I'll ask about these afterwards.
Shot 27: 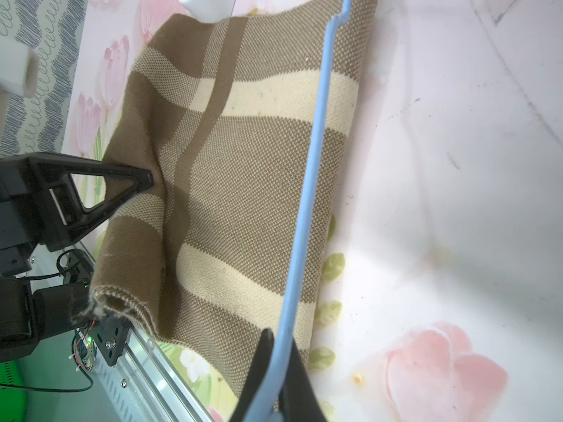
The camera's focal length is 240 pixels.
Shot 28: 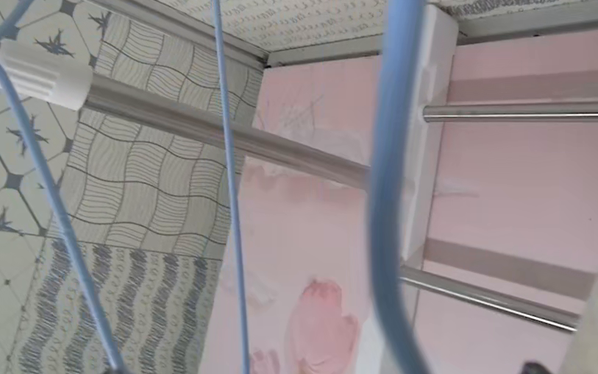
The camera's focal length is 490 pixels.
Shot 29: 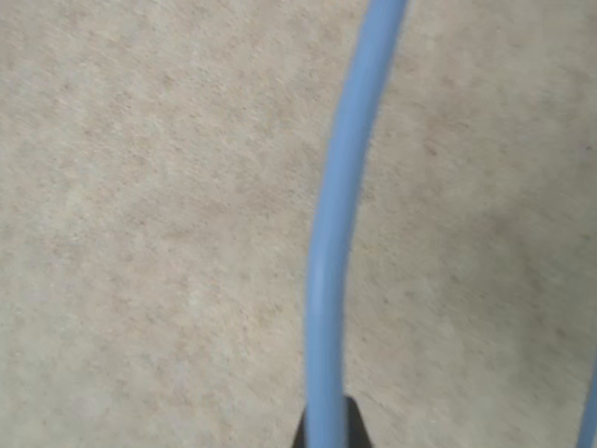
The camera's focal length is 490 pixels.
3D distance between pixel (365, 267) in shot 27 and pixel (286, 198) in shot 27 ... 7 cm.
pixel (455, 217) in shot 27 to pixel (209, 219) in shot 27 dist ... 17 cm.
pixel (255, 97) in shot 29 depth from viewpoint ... 15 cm.
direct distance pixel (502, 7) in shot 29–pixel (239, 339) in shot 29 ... 12 cm.
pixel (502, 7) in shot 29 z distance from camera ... 14 cm.
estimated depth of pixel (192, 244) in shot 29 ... 16 cm.
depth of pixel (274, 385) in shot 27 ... 7 cm.
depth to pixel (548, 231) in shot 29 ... 14 cm.
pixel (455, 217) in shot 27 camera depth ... 15 cm.
